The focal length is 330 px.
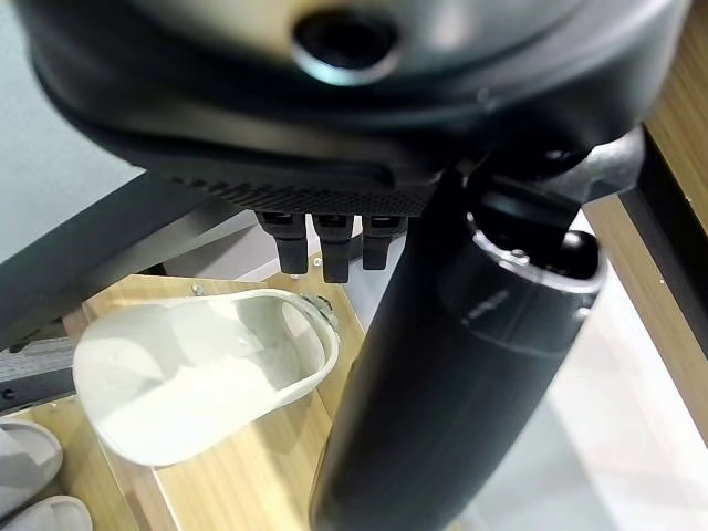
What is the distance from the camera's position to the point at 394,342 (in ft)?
0.206

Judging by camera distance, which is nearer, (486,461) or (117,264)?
(486,461)

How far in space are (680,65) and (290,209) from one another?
0.752 ft

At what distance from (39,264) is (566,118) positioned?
21.7 cm

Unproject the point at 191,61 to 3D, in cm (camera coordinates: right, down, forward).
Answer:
(-2.2, -2.7, 4.1)

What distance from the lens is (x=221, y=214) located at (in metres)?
0.163

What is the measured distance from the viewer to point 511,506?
42.2 centimetres

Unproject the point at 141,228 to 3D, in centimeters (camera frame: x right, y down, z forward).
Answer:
(-10.5, -2.3, 15.3)

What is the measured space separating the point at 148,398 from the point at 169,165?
0.157 meters

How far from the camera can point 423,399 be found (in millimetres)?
61

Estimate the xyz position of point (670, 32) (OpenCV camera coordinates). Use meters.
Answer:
(0.039, -0.032, 0.043)

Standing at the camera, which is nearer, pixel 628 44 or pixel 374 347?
pixel 628 44

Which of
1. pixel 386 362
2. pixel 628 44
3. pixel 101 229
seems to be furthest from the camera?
pixel 101 229

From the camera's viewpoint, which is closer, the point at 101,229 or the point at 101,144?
the point at 101,144

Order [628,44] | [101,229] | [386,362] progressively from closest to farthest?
[628,44]
[386,362]
[101,229]

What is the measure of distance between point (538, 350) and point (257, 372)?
22.8 cm

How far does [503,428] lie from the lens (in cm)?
6.1

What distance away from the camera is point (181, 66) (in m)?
0.041

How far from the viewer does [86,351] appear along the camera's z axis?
0.522 feet

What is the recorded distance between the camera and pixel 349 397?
0.077 metres

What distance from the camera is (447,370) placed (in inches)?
2.23

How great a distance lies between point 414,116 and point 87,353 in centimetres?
18.8

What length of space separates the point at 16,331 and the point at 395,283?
22.1cm
